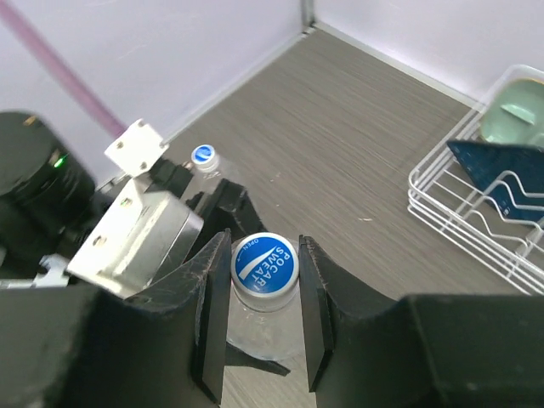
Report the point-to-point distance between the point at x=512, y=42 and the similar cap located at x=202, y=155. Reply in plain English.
The distance is about 0.551 m.
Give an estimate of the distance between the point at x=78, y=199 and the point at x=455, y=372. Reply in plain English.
Close to 0.210 m.
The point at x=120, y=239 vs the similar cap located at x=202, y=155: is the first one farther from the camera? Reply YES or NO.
NO
